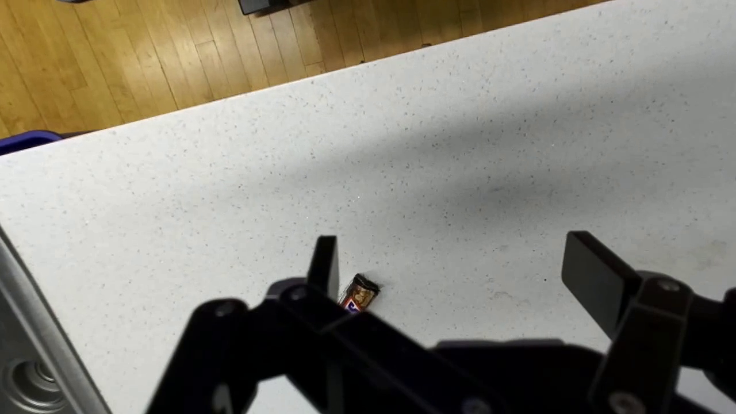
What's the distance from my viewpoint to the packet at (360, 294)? 472mm.
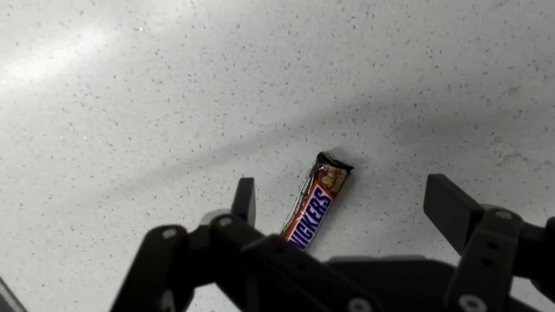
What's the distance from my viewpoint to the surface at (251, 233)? 104mm.
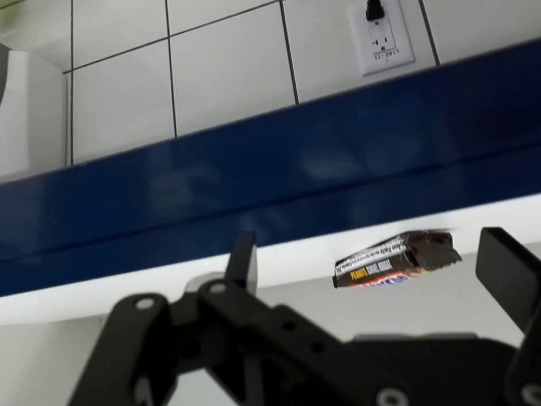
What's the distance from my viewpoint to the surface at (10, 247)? 266mm.
